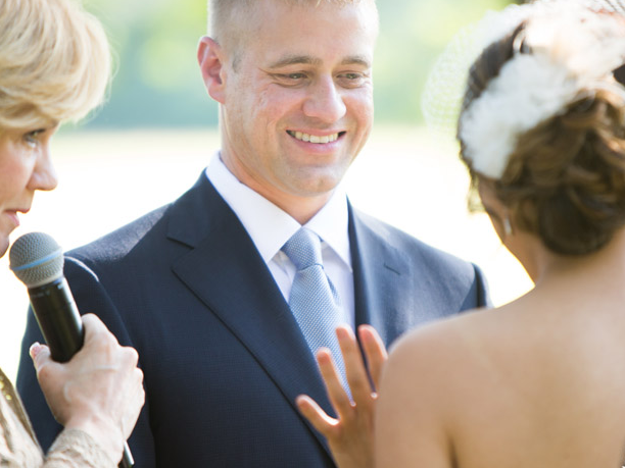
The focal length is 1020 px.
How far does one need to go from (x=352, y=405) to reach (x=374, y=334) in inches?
7.4

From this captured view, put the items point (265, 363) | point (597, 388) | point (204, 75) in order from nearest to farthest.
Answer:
point (597, 388) → point (265, 363) → point (204, 75)

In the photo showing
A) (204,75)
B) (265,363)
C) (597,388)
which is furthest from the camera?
(204,75)

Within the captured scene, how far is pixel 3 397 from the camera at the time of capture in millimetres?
2201

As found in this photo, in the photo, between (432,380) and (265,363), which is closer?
(432,380)

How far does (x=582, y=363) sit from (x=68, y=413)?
1135 millimetres

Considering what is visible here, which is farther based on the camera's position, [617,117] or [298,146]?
[298,146]

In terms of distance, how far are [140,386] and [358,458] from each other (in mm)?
571

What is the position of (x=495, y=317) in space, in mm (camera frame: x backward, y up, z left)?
(-2145, -175, -384)

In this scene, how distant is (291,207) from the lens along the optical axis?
3.51 metres

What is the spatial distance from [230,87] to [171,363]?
107 cm

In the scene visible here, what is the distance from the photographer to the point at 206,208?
343 centimetres

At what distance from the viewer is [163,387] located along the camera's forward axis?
3.02 meters

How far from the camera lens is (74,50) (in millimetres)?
2470

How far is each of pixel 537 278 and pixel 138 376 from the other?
99 cm

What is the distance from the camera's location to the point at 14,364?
13978mm

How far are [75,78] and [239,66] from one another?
114 cm

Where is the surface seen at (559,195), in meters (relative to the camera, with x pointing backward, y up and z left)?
(-2.14, 0.08, -0.51)

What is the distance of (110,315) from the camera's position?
304 cm

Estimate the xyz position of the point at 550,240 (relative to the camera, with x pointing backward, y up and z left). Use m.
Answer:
(-2.16, -0.01, -0.50)

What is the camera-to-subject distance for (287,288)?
132 inches

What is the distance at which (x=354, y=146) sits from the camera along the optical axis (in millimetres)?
3623

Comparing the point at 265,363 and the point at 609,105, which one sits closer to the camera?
the point at 609,105
